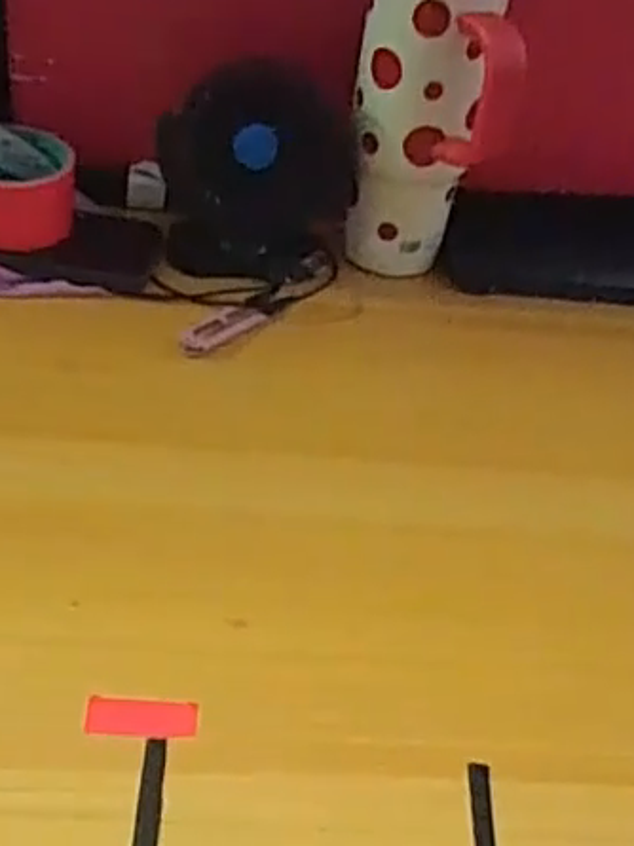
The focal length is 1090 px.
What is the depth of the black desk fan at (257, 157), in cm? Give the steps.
Opposite edges: (258, 57), (258, 280)
Physical size ≈ 14.7 cm
Size in pixels = 280 - 57 = 223 px
Depth = focal length * physical size / size in pixels = 1090 * 14.7 / 223 = 71.9 cm
